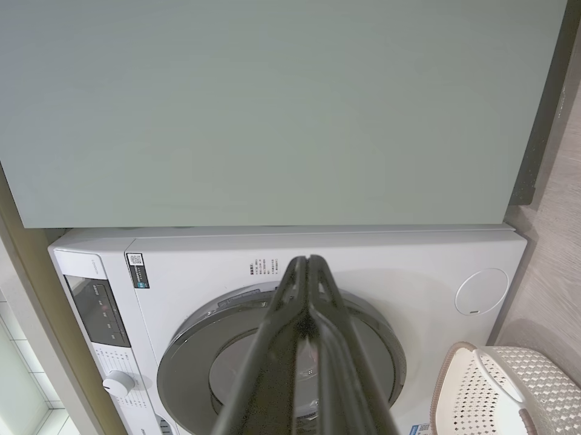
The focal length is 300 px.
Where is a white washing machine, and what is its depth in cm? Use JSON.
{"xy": [170, 287], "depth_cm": 51.1}
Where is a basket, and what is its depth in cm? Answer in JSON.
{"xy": [506, 394], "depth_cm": 43.4}
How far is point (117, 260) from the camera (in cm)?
48.1
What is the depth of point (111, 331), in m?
0.554
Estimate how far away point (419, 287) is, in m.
0.571
